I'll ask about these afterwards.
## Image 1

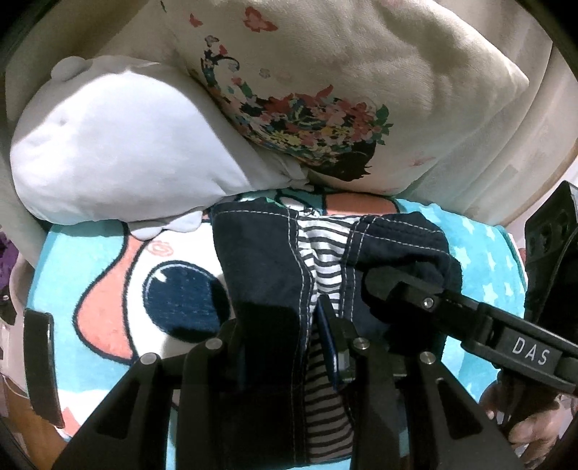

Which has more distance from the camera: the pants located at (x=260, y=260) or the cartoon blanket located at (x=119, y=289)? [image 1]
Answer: cartoon blanket
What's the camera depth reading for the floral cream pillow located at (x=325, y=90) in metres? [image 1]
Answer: 0.146
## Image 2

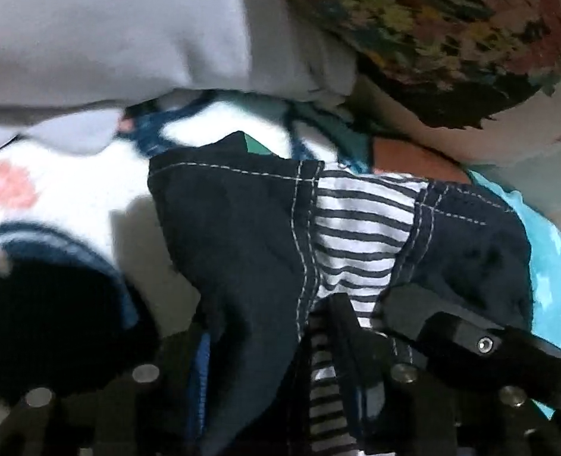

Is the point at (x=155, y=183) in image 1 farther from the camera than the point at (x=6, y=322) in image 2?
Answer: Yes
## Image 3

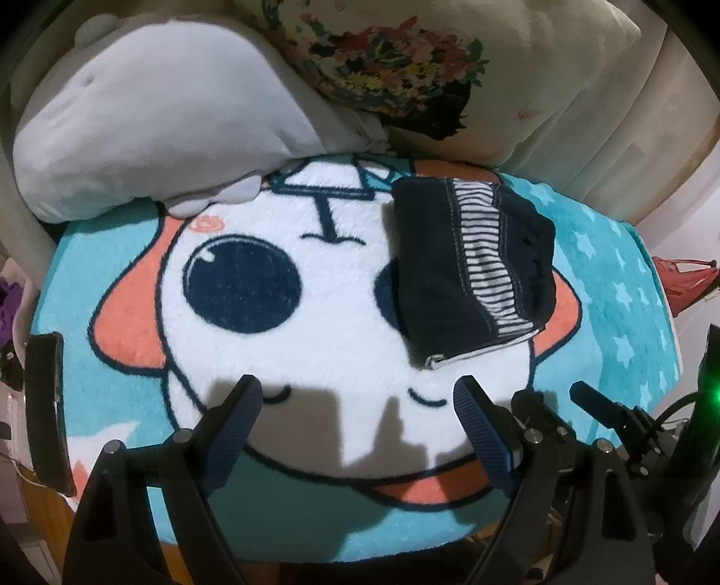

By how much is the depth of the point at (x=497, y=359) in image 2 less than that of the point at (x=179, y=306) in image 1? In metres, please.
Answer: 0.113
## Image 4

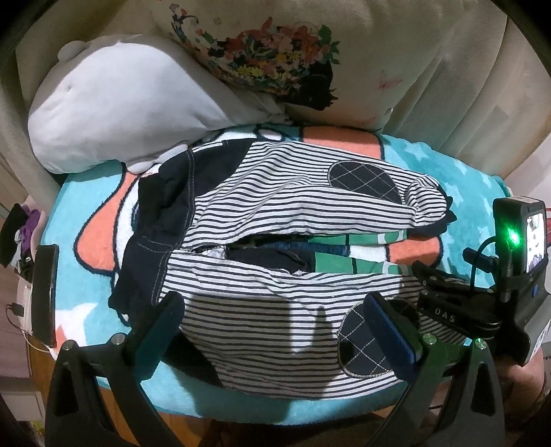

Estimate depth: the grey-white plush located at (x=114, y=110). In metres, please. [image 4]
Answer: 0.164
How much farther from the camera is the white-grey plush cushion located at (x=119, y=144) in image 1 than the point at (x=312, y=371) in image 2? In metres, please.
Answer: 0.039
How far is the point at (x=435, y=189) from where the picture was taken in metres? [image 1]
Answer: 0.369
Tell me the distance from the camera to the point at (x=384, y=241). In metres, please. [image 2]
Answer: 0.113
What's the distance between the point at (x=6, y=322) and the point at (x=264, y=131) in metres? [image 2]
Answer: 0.171
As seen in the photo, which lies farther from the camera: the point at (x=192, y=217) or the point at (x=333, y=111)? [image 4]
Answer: point at (x=333, y=111)
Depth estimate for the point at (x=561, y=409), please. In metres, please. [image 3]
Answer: 0.199
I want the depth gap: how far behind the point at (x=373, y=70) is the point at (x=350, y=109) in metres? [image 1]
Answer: 0.037
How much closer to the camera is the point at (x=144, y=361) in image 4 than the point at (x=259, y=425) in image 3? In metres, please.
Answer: 0.103
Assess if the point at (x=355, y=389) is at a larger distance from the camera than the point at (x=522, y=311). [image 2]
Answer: No
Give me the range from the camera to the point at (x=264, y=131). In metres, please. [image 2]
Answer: 0.211
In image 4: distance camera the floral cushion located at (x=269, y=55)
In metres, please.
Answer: 0.166
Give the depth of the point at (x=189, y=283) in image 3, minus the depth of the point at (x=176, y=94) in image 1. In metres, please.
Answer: 0.043
